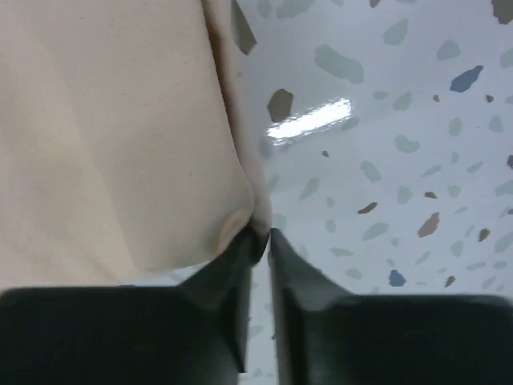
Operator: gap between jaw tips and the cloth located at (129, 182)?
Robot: 7.9cm
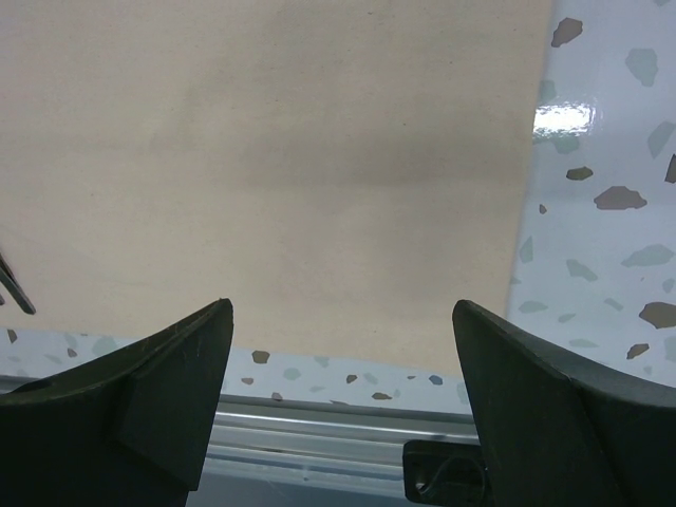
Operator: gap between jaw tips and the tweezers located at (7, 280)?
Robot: 26.9cm
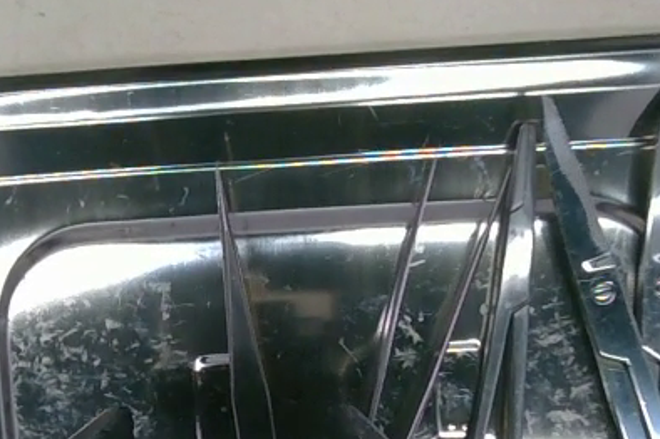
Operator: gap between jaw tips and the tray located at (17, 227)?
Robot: 7.2cm
